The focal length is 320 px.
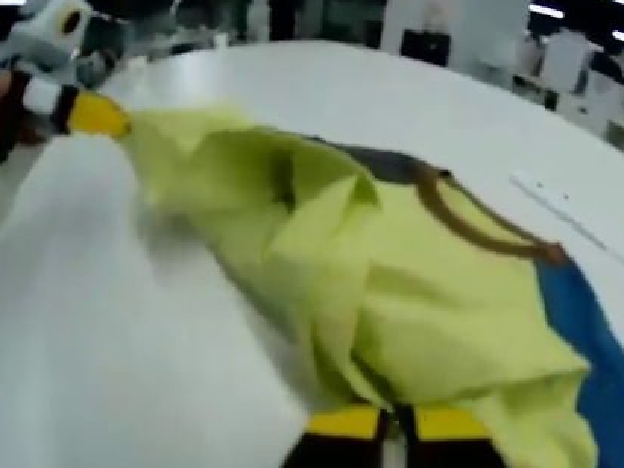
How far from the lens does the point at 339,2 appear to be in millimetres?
4261

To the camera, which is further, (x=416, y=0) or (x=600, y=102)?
(x=416, y=0)

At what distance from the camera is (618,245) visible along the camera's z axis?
0.206 m

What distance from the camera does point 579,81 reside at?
57.00 inches

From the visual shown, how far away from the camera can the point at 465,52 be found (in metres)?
2.138

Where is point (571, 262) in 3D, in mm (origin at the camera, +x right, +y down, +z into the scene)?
(191, 19, 180)

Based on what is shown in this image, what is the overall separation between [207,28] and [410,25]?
12.403 feet

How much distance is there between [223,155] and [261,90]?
41.3 cm

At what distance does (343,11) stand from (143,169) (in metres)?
5.456

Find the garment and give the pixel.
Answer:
(390, 287)

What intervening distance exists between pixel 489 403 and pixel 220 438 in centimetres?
10.7

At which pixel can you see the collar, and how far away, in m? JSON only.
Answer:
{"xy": [474, 224], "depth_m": 0.217}

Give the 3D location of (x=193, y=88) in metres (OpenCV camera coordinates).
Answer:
(-0.262, -0.298, 0.589)

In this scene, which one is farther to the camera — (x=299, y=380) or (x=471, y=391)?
(x=299, y=380)

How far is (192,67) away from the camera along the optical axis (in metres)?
0.851

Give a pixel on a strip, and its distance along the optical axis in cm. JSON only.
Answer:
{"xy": [589, 236], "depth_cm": 21.9}

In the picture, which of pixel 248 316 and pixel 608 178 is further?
pixel 608 178

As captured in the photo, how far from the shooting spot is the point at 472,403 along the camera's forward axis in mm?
89

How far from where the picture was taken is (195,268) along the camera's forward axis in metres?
0.184

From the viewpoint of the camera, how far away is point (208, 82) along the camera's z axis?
2.041 feet
